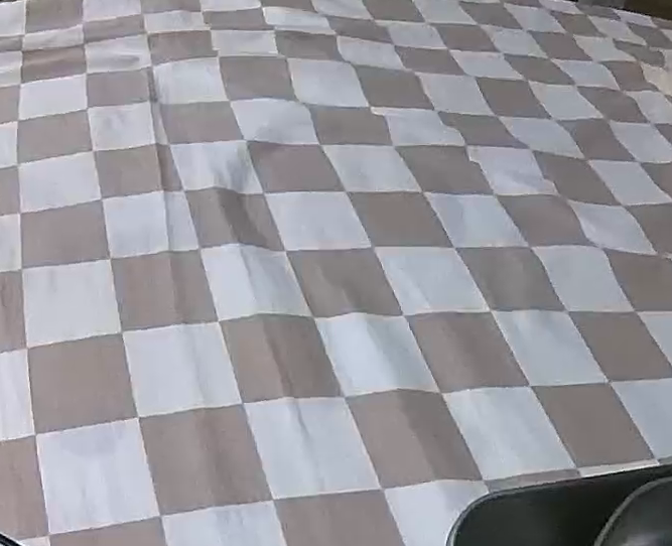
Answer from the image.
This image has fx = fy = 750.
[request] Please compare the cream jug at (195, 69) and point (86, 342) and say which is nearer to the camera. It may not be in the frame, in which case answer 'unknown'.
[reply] unknown
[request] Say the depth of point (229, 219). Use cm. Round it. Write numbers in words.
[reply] Thirty-four centimetres.
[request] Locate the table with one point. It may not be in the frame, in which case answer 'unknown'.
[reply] (247, 247)
